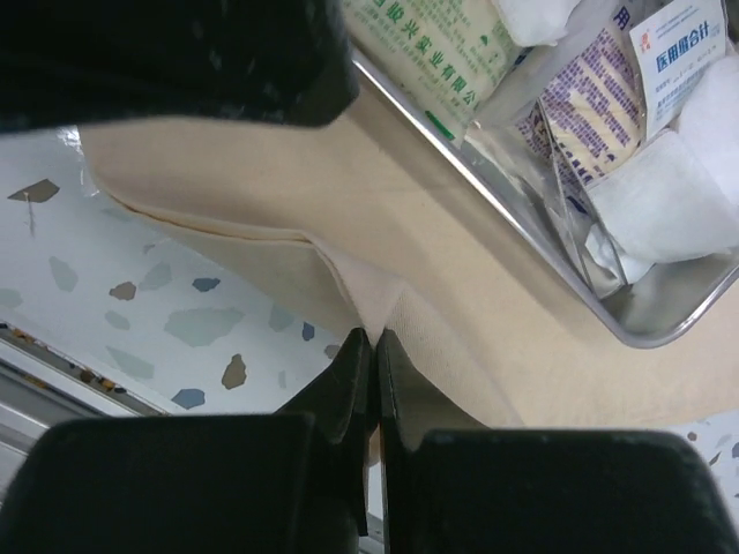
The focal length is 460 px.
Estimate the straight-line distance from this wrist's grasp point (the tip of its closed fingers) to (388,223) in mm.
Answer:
81

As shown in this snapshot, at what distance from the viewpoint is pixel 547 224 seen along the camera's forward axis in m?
0.23

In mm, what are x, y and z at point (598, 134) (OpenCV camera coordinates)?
(97, -66, 199)

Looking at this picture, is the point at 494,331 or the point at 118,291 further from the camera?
the point at 494,331

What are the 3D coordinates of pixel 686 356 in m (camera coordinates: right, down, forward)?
(0.195, 0.045, 0.284)

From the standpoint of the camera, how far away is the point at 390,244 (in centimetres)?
21.9

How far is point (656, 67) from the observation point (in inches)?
7.40

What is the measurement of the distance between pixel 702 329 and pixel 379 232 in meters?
0.22

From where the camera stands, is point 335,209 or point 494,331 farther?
point 494,331

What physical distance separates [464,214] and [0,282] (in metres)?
0.21

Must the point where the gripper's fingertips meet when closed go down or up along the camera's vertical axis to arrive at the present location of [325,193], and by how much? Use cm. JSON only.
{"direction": "up", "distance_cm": 5.9}

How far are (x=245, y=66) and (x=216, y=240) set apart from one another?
0.385 feet

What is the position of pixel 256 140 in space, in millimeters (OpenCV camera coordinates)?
(-51, -61, 191)

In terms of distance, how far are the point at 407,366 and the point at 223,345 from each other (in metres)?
0.14

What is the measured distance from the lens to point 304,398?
88 mm

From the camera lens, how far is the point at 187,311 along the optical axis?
21.0 centimetres

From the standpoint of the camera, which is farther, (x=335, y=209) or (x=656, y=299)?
(x=656, y=299)

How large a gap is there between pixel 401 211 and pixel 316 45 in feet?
0.51

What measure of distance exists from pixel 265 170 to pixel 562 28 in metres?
0.13

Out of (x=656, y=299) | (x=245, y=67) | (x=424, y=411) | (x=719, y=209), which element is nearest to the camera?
(x=245, y=67)

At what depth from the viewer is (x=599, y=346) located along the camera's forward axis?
26.7 centimetres

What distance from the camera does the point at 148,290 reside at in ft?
0.67

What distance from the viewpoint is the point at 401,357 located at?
0.11 meters

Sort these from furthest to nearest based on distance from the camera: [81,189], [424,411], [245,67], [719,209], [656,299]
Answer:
[656,299] > [719,209] > [81,189] > [424,411] > [245,67]

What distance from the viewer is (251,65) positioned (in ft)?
0.20

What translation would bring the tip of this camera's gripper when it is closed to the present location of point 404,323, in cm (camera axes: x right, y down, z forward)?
(1.0, -0.5, 0.3)

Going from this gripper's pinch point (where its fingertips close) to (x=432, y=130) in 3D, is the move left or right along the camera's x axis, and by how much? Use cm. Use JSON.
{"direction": "right", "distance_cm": 2.1}
